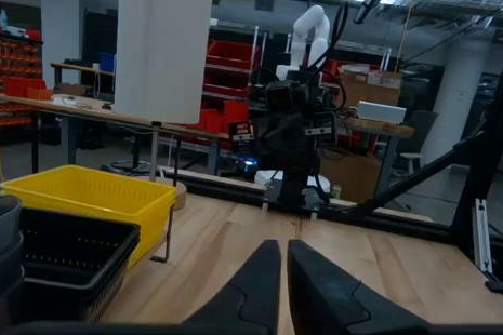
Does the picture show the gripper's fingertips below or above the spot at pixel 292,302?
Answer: In the picture, the gripper's fingertips are above the spot at pixel 292,302.
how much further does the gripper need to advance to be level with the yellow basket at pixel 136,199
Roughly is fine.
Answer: The yellow basket at pixel 136,199: 36 centimeters.
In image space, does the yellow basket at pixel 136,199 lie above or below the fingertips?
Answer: The yellow basket at pixel 136,199 appears above the fingertips in the picture.
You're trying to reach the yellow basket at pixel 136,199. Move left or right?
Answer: Pretty sure it's left.
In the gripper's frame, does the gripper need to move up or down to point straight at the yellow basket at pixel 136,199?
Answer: Move down.
